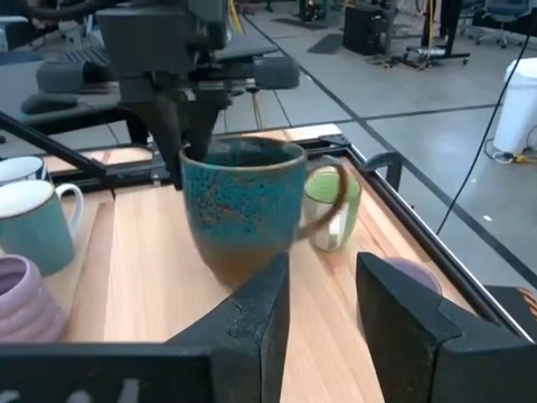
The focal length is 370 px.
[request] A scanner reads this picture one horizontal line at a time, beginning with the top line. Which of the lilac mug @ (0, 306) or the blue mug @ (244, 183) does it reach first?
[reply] the blue mug
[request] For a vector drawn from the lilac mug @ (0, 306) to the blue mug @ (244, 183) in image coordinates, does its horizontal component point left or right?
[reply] right
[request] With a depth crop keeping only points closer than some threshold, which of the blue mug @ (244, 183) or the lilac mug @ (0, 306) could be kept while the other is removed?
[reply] the blue mug
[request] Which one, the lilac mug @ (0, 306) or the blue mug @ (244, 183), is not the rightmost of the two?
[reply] the lilac mug
